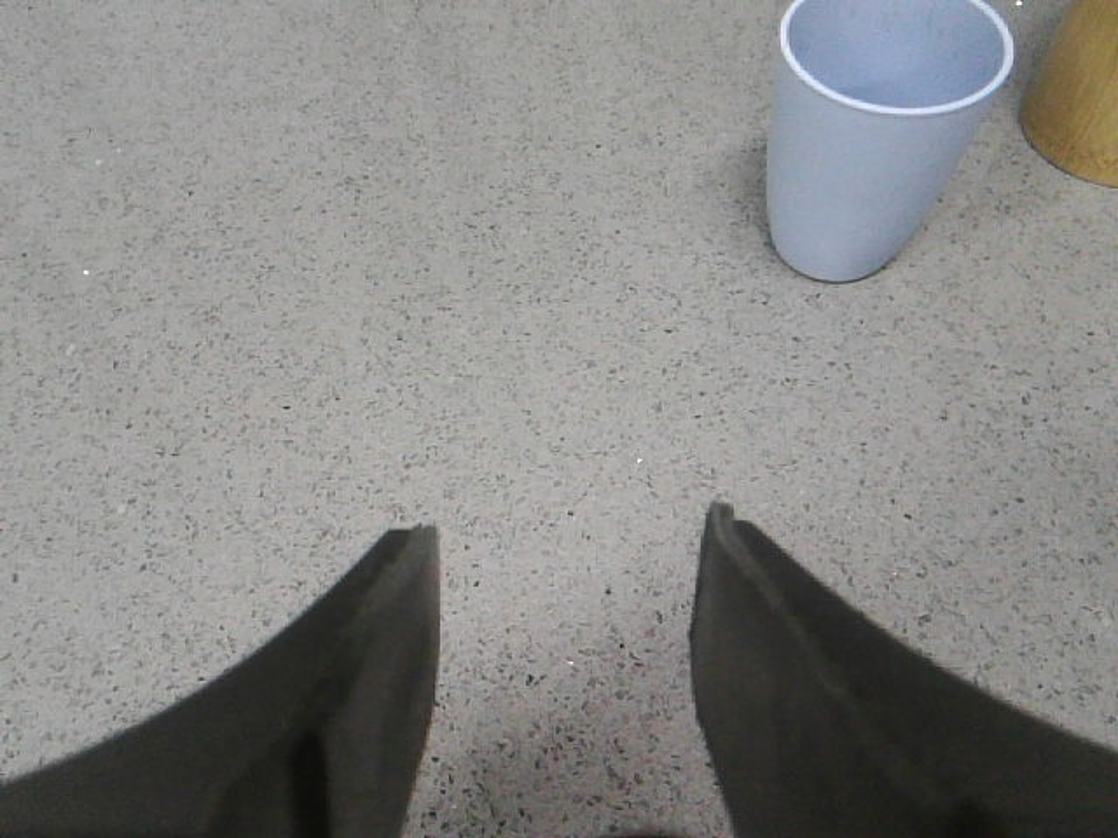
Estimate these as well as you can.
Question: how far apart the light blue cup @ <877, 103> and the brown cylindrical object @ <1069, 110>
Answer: Around 10 cm

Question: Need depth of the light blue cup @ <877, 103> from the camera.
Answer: Around 36 cm

